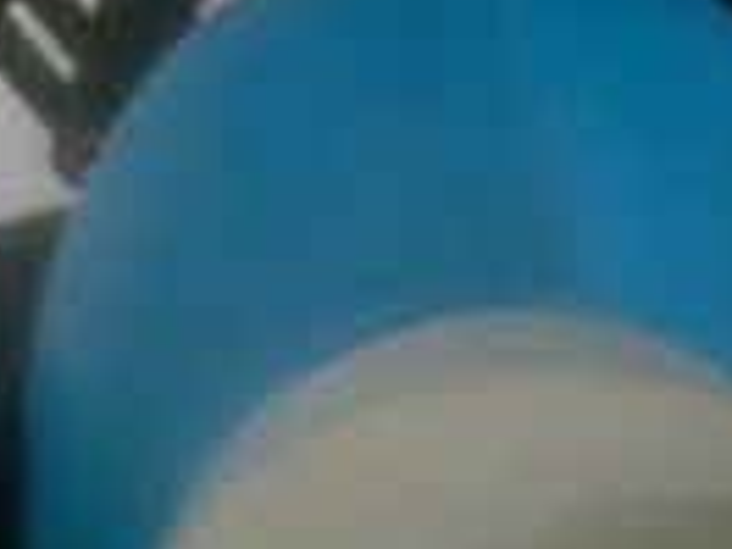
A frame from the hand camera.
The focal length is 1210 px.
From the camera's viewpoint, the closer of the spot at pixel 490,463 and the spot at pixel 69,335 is the spot at pixel 490,463.
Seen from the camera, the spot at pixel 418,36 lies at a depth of 0.077 metres.
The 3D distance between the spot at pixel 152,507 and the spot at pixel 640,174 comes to 0.036 metres.
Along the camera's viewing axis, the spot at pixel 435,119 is 0.074 metres out.
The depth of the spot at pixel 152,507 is 0.071 metres.
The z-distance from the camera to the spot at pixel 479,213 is 0.071 metres.
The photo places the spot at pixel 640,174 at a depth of 0.074 metres.
